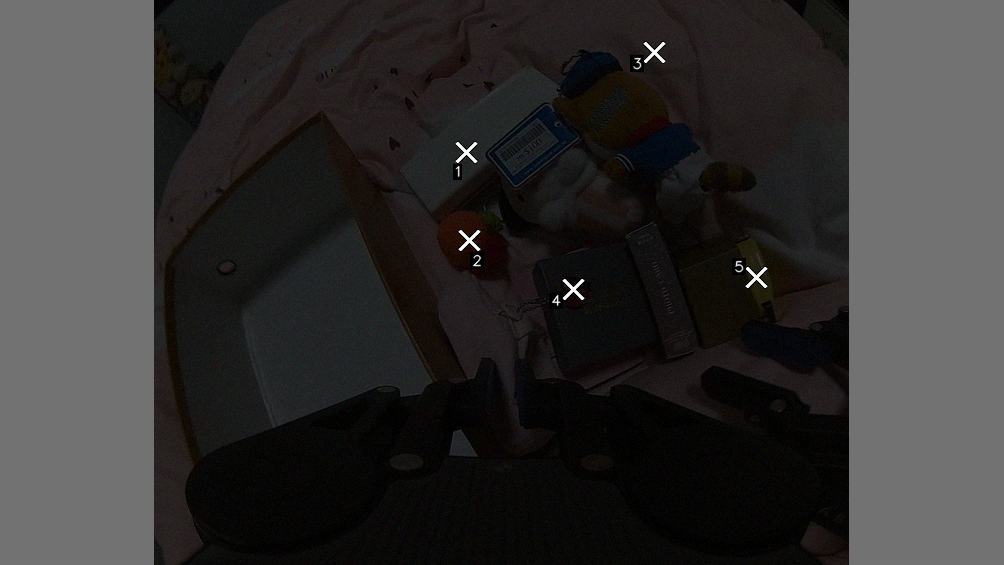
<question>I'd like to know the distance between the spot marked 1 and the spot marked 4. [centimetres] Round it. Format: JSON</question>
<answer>{"estimate_cm": 14}</answer>
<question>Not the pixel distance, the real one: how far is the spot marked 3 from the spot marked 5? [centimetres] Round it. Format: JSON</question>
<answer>{"estimate_cm": 17}</answer>
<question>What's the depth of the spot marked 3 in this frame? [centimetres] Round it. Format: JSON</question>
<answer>{"estimate_cm": 17}</answer>
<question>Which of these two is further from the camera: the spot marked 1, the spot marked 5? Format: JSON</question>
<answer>{"estimate": "spot marked 1"}</answer>
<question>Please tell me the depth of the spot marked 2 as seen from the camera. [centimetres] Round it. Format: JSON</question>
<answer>{"estimate_cm": 22}</answer>
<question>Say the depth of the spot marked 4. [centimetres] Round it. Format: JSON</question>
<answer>{"estimate_cm": 19}</answer>
